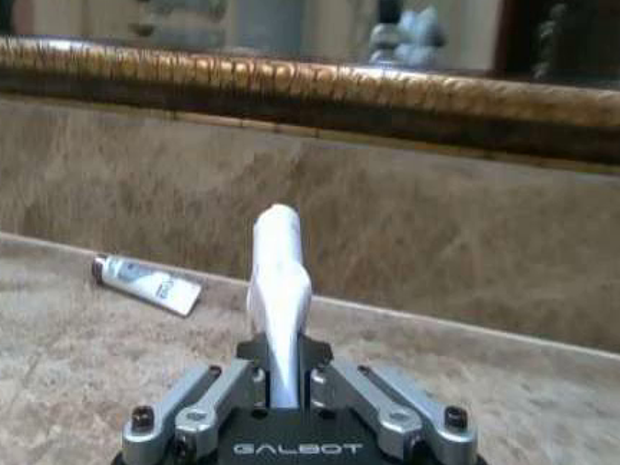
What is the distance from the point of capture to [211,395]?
0.475ft

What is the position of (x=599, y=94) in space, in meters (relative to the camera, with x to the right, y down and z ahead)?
(0.236, -0.086, 0.406)

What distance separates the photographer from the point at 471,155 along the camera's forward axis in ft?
1.418

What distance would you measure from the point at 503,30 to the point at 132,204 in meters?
1.339

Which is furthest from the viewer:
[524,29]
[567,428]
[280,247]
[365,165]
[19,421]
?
[524,29]

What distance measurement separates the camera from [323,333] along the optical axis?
0.438 metres

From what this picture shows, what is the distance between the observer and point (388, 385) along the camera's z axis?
0.536ft

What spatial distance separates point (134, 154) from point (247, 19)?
0.878 meters

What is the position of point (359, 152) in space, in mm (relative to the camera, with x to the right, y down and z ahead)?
(45, -56, 443)

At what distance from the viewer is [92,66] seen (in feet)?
1.481

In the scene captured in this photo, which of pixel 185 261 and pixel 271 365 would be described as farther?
pixel 185 261

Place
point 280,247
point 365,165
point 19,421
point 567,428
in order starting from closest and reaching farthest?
point 280,247
point 19,421
point 567,428
point 365,165

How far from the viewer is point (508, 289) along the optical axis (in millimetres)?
455

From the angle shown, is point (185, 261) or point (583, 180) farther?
point (185, 261)

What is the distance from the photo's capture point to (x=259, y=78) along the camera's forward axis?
0.429 meters

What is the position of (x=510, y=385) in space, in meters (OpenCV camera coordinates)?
(0.162, 0.094, 0.407)

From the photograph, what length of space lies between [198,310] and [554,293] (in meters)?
0.328

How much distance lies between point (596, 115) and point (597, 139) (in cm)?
1.6

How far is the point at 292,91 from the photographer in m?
0.430

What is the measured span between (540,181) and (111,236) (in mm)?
432

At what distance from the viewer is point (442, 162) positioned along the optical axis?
1.426 ft

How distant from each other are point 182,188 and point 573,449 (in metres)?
0.373
